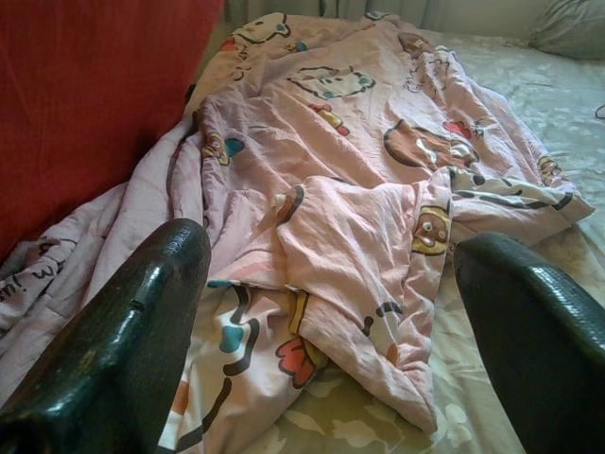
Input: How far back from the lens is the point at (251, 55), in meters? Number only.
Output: 0.975
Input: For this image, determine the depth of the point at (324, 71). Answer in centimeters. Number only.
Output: 93.7
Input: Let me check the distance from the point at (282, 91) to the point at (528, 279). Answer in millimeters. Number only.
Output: 811
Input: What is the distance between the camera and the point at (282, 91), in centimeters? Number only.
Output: 81.8
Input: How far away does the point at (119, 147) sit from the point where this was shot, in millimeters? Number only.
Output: 486
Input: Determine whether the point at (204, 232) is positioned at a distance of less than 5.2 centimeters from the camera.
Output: no
